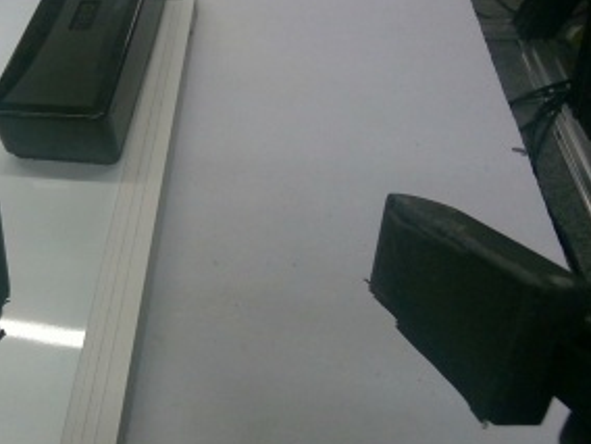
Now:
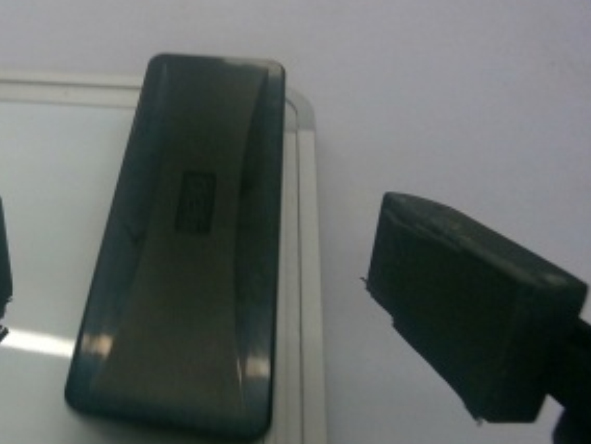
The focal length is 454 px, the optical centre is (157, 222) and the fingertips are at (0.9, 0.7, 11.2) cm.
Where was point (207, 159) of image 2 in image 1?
out of view
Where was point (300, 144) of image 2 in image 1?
[181, 7]
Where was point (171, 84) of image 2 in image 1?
out of view
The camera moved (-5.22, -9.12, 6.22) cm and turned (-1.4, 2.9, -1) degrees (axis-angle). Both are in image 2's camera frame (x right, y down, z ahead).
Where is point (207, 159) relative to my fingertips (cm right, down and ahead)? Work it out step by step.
Same point in image 1: out of view, so can't triangulate
Depth ~ 14.3 cm
Right of the camera = (x - centre x) * depth / focal length = (207 - 157) * 14.3 / 454 = 1.6 cm
Down from the camera = (y - centre y) * depth / focal length = (159 - 222) * 14.3 / 454 = -2.0 cm
From the fingertips = (right, down, depth) - fingertips = (1.6, -2.0, 14.3) - (0.9, 0.7, 11.2) = (0.7, -2.7, 3.1) cm
If I closed now, would that point be between the fingertips? no
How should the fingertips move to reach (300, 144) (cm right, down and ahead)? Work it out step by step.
Same point in image 1: (181, 7)
Lens distortion: small
With the camera's turn undone = (181, 7) rotated by (1.4, -2.9, 1) degrees = (162, -6)
Parallax in y = -6 - 144 = -150 px
Pixels from centre = -6 - 222 = -228 px
Depth = (focal length * move down - pixels from centre * move ahead) / parallax = (454 * (-9.12) - (-228) * 6.22) / (-150) = (-4140.48 - (-1418.16)) / (-150) = -2722.32 / (-150) = 18.1 cm
Right of the camera = (x - centre x) * depth / focal length = (300 - 157) * 18.1 / 454 = 5.7 cm
Down from the camera = (y - centre y) * depth / focal length = (144 - 222) * 18.1 / 454 = -3.1 cm
From the fingertips = (right, down, depth) - fingertips = (5.7, -3.1, 18.1) - (0.9, 0.7, 11.2) = (4.8, -3.8, 6.9) cm
If I closed now, would that point be between the fingertips? no
